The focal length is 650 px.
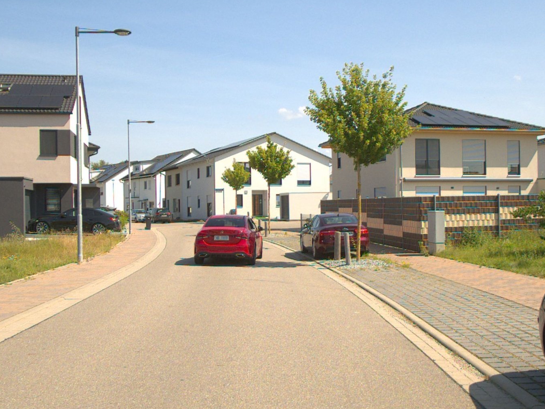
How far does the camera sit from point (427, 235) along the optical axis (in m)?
22.1

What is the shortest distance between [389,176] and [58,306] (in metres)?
31.3

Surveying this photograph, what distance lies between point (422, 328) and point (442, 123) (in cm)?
3275

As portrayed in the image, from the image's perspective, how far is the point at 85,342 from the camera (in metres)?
7.44

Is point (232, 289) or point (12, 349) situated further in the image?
point (232, 289)

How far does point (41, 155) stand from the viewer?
35549 millimetres

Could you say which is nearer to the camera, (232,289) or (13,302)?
(13,302)

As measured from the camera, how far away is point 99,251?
2297cm

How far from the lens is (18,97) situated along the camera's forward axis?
3679cm

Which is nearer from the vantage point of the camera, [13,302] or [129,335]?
[129,335]

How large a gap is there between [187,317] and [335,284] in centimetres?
548

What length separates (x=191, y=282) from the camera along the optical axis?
1417 centimetres

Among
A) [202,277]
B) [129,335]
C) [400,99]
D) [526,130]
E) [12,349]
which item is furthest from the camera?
[526,130]

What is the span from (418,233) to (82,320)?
15.4 m

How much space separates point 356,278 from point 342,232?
5871 mm

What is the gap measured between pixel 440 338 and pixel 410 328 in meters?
0.83

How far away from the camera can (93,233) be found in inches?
1178

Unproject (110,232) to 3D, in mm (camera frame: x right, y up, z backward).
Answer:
(-7484, -1230, -30119)

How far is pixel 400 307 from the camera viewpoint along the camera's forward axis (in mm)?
10507

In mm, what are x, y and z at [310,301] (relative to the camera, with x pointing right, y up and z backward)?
(676, -1629, -11496)

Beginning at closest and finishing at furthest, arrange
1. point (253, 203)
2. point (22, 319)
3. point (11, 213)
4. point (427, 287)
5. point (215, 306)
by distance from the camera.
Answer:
1. point (22, 319)
2. point (215, 306)
3. point (427, 287)
4. point (11, 213)
5. point (253, 203)

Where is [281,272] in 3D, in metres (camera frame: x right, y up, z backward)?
(0.24, -1.69, -16.95)

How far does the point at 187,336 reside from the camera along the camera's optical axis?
8.02 m
